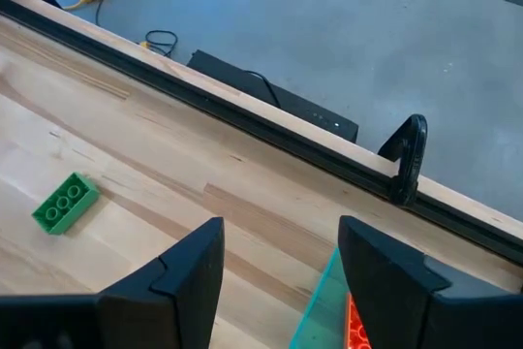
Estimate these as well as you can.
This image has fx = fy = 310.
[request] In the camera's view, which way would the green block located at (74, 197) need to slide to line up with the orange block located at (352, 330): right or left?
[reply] Right.
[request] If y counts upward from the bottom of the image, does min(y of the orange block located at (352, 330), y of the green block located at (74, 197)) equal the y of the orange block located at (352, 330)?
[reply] Yes.
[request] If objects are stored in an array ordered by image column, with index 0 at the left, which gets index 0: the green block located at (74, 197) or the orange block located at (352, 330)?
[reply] The green block.
